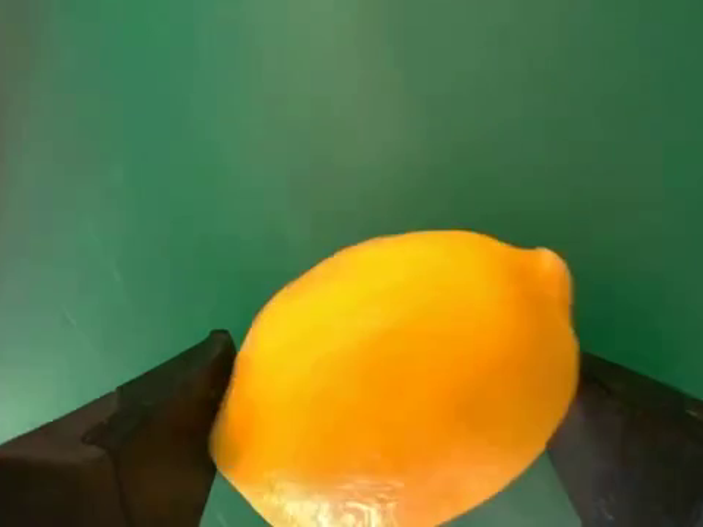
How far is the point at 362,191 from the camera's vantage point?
10.5 cm

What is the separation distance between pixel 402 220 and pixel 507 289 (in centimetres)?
3.5

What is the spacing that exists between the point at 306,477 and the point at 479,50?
0.296 ft

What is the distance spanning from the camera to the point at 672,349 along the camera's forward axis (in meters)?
0.099

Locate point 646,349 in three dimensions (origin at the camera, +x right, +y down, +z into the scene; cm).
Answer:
(6.1, 1.8, 9.9)

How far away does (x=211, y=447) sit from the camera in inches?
3.37

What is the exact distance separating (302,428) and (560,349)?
4.3cm

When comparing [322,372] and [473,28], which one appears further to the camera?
[473,28]

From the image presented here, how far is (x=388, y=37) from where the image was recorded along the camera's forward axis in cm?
10.4

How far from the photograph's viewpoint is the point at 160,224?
111 millimetres

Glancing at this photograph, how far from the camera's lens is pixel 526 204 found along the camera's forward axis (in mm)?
101

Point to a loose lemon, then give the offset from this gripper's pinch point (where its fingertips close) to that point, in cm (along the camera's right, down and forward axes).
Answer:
(402, 372), offset (0.1, -0.4, -3.7)

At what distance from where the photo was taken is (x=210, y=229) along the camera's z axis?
0.110 metres

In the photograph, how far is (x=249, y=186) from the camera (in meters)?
0.108

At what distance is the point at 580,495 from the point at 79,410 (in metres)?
0.086

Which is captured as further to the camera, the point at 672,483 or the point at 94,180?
the point at 94,180

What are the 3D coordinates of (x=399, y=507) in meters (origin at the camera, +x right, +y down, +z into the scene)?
(0.007, 0.038, 0.073)

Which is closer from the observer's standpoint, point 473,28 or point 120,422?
point 120,422
